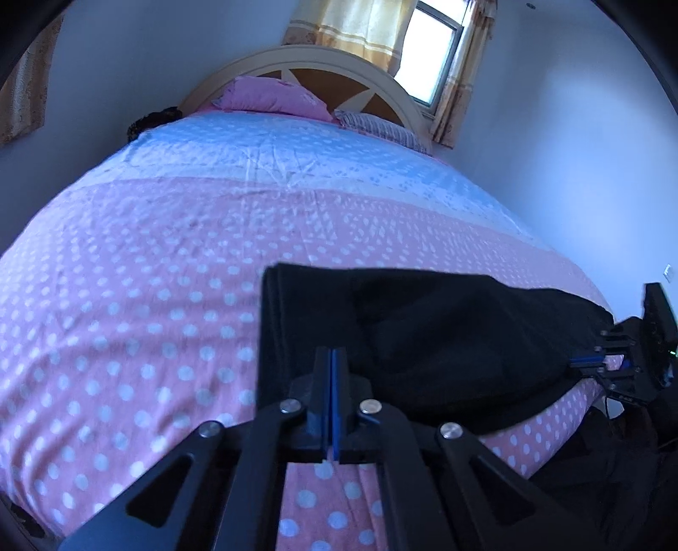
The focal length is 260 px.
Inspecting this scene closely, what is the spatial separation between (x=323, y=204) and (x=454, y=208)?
15.24 inches

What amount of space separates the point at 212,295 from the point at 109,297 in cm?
8.3

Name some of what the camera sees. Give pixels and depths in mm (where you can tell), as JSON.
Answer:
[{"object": "curtained window", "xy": [432, 51]}, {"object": "pink pillow", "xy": [271, 96], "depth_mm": 1036}, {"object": "black pants", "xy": [424, 339], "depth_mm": 177}, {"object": "bed", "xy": [148, 276], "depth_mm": 163}, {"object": "curved headboard", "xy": [305, 64]}, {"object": "striped pillow", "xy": [382, 127], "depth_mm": 1384}]

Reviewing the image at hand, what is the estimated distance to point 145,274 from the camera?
0.163 m

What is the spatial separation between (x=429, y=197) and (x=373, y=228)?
0.312 m

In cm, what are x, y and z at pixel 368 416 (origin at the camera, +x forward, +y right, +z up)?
(7.7, 1.2, -4.1)

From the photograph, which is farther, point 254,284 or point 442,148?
point 442,148

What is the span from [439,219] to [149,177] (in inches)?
19.37

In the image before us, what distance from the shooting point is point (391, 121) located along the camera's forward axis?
160.3 cm

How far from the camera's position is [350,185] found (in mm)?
429

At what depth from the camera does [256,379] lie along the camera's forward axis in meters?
0.137

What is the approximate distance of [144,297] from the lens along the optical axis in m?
0.148

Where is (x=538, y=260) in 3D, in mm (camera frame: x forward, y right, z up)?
(506, 531, 79)

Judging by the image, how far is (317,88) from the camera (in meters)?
1.350

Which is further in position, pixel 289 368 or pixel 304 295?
pixel 304 295

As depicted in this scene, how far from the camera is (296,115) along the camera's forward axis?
1120 mm

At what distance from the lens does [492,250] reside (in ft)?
1.386

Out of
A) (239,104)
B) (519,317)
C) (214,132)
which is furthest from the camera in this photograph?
(239,104)
